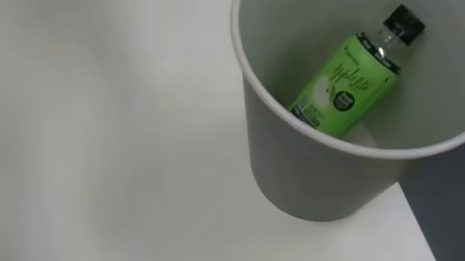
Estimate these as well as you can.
Judging by the image, which way, down or up, should the bottle go to reach the black cap near <401, 21>?
Answer:
up
Is the black cap near <401, 21> too wide for a 2 cm grip?
Answer:
yep
camera fixed. does the black cap near <401, 21> move left or right to get centred horizontally?
Answer:
left
